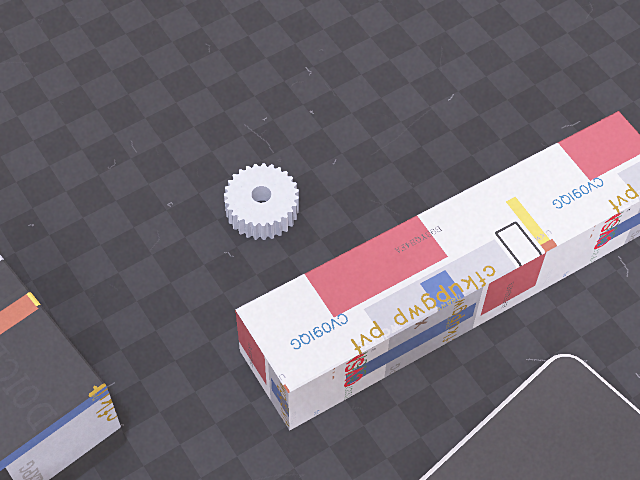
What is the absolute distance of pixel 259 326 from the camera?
1.650 feet

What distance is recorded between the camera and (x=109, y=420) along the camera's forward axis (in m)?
0.493

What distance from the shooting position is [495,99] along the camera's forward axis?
0.615 m

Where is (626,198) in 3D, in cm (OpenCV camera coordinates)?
(13.5, -1.8, 53.6)

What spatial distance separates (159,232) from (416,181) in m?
0.126

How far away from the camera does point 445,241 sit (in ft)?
1.720

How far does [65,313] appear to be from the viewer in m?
0.552

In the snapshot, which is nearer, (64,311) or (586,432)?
(586,432)

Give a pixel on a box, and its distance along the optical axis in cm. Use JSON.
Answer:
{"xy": [443, 271], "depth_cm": 51.7}

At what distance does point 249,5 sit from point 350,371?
0.231 metres

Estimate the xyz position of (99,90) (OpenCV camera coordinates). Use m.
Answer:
(-0.111, -0.075, 0.616)

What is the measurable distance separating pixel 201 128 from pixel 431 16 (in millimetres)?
138

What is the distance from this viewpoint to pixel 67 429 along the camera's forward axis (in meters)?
0.472

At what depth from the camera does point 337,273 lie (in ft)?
1.692

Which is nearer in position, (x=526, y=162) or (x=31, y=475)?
(x=31, y=475)

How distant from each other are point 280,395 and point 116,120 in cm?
18.1

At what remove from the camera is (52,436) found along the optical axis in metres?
0.468
